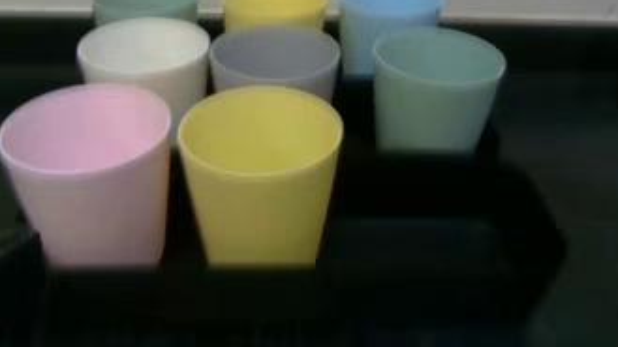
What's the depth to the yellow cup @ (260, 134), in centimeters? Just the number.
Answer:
30.8
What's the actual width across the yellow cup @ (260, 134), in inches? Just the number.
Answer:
2.5
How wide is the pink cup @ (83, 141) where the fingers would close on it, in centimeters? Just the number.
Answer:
6.4
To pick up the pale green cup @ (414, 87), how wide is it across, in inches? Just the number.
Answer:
2.5
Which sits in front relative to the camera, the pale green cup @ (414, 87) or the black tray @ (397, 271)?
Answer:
black tray
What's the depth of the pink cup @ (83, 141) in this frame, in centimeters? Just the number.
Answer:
29.2
